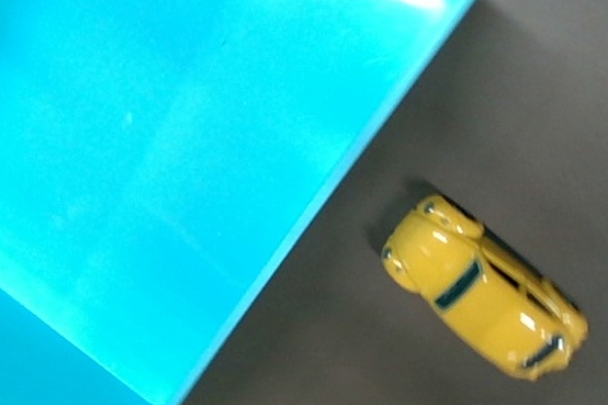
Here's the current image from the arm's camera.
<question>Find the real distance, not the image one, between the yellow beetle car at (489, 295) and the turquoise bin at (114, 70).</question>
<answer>approximately 229 millimetres</answer>
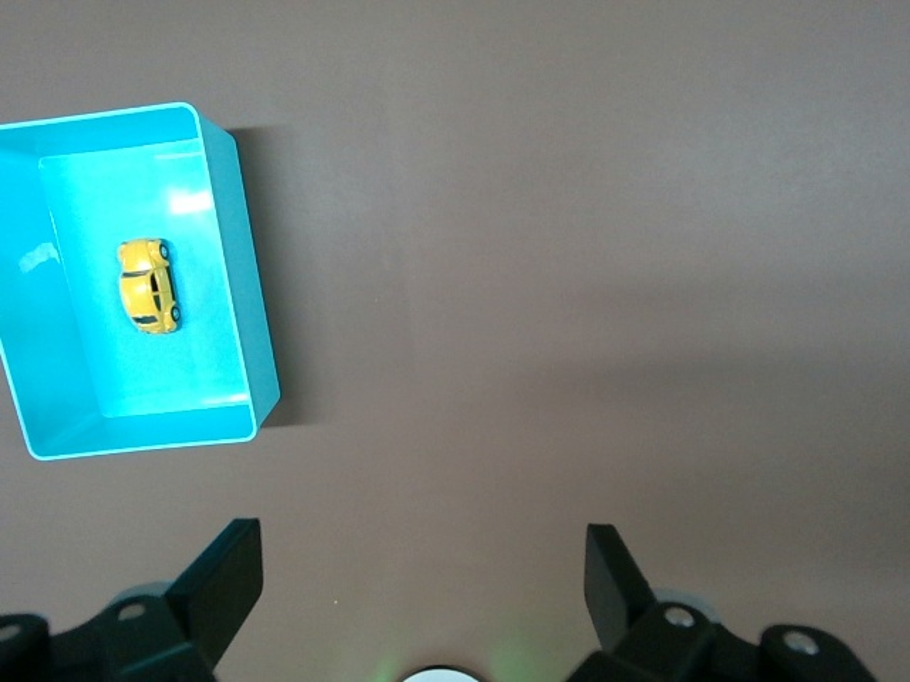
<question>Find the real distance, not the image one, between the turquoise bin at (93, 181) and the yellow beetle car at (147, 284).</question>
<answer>approximately 133 millimetres</answer>
